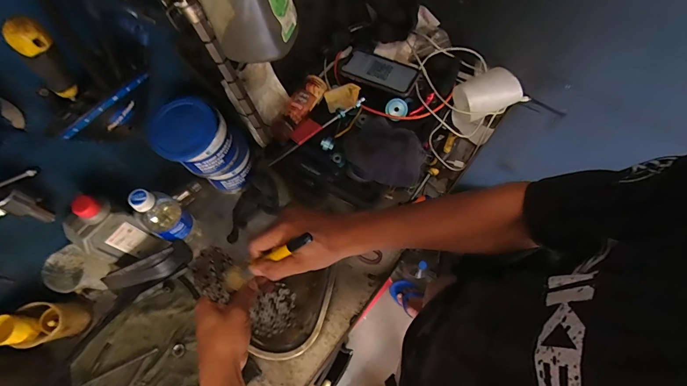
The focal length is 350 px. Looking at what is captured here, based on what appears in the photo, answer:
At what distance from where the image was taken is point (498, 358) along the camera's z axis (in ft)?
0.958

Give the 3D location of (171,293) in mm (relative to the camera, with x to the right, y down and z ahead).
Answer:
(-298, 174, 605)

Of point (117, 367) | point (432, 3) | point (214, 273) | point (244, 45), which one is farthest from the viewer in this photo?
point (432, 3)

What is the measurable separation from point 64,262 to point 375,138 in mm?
551

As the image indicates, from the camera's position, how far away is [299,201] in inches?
25.78

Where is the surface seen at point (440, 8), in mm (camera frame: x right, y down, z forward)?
(192, -365, 687)

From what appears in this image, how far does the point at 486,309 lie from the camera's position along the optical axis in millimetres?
369

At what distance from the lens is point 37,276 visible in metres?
0.532

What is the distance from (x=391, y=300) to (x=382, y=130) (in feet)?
3.361

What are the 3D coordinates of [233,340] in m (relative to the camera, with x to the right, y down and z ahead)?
(-0.133, 0.177, 0.417)

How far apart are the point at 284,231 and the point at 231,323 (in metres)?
0.133

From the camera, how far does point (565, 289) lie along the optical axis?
0.822ft

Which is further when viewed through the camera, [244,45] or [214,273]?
[214,273]

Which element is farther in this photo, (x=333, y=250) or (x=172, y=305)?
(x=172, y=305)

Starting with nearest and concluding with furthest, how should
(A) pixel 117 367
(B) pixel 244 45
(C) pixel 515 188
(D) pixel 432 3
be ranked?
(B) pixel 244 45 → (C) pixel 515 188 → (A) pixel 117 367 → (D) pixel 432 3

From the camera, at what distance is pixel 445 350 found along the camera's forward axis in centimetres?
40.9

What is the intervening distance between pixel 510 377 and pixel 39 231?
60.1cm

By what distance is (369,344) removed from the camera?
4.511ft

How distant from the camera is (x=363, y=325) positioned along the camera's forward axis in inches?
55.06

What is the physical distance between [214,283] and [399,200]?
1.188 ft

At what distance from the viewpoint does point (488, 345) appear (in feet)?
1.038

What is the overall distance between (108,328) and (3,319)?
0.441 feet

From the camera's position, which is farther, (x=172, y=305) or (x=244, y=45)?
(x=172, y=305)
